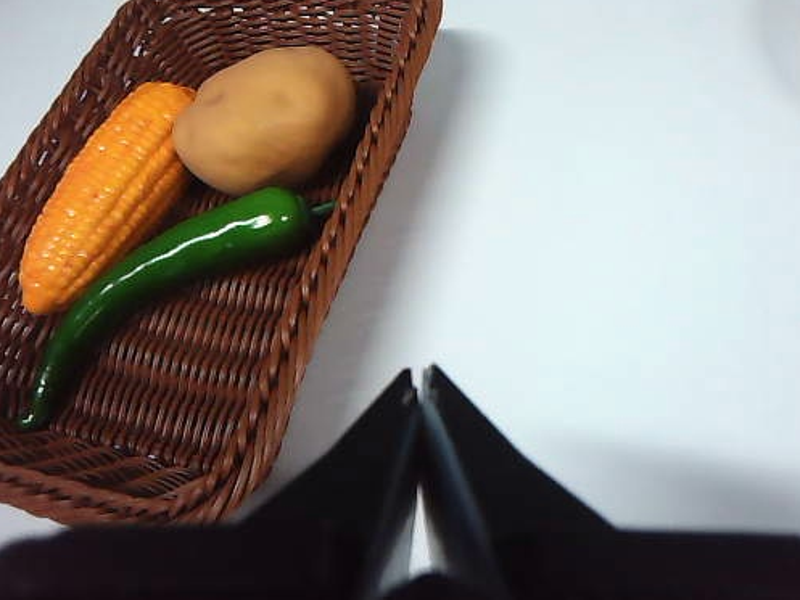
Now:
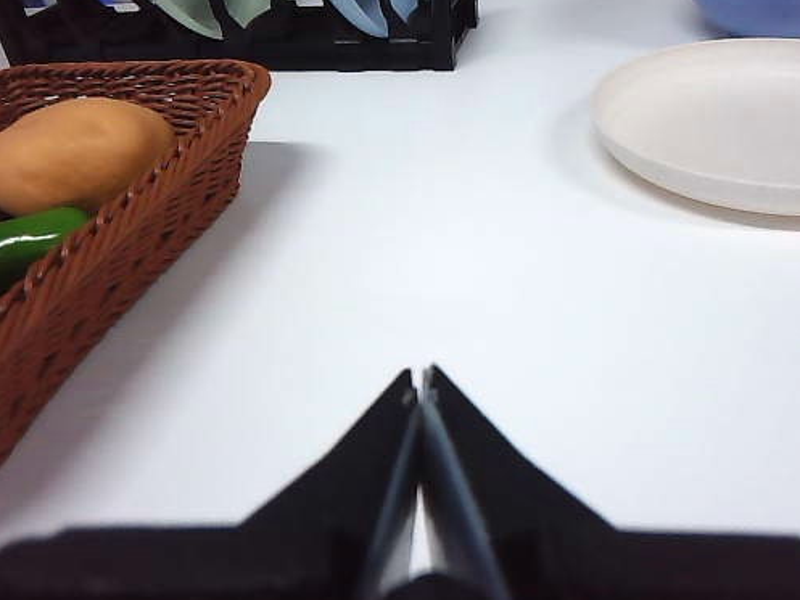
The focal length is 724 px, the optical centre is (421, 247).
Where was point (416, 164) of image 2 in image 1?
[599, 62]
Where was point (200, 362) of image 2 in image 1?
[421, 341]
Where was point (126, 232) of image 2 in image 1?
[346, 245]
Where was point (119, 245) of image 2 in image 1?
[343, 259]
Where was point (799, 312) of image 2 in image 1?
out of view
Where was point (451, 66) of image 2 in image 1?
out of view
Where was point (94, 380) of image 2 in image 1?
[330, 358]
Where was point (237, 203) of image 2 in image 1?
[413, 124]
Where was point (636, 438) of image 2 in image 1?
out of view
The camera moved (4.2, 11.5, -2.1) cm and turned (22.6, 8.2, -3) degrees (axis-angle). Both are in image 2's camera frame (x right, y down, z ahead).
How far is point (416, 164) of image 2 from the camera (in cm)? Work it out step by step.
In image 1: (599, 62)
Lens distortion: small
With the camera's turn undone = (599, 62) rotated by (-22.6, -8.2, 3) degrees = (490, 360)
Disparity in y = 360 - 164 = 196 px
Pixels from centre = 360 - 247 = 113 px
Depth = (focal length × move down - pixels from centre × move ahead) / disparity = (724 × 11.5 - 113 × (-2.1)) / 196 = (8326 - (-237.3)) / 196 = 8563.3 / 196 = 43.7 cm
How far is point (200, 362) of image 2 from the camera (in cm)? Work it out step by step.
In image 1: (421, 341)
Lens distortion: small
With the camera's turn undone = (421, 341) rotated by (-22.6, -8.2, 3) degrees = (293, 665)
Disparity in y = 665 - 362 = 303 px
Pixels from centre = 665 - 247 = 418 px
Depth = (focal length × move down - pixels from centre × move ahead) / disparity = (724 × 11.5 - 418 × (-2.1)) / 303 = (8326 - (-877.8)) / 303 = 9203.8 / 303 = 30.4 cm
